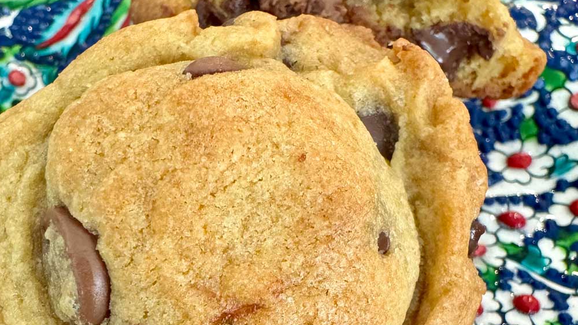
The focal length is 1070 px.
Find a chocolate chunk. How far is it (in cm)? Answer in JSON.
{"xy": [84, 266], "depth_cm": 14.4}
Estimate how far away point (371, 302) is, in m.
0.147
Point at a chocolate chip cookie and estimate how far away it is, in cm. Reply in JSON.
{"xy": [212, 276], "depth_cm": 14.2}
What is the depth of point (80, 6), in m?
0.238
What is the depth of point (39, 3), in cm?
23.6
